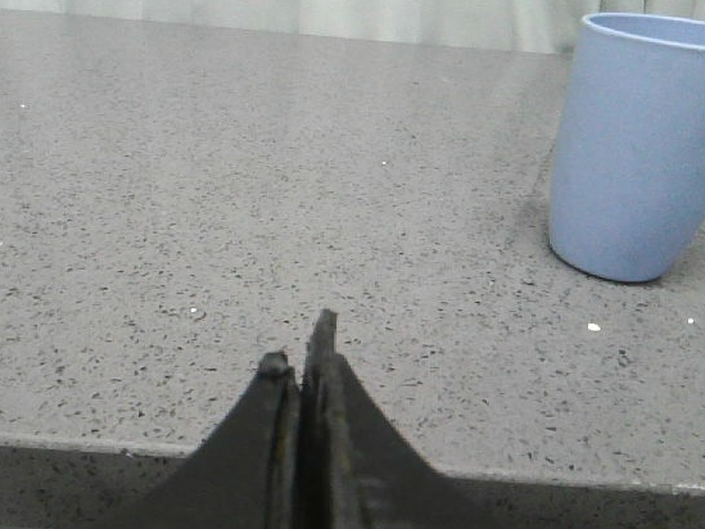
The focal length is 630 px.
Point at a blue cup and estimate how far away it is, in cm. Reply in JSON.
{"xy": [636, 175], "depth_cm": 25.5}
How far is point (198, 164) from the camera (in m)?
0.37
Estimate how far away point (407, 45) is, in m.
0.73
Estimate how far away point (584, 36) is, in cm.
25.7
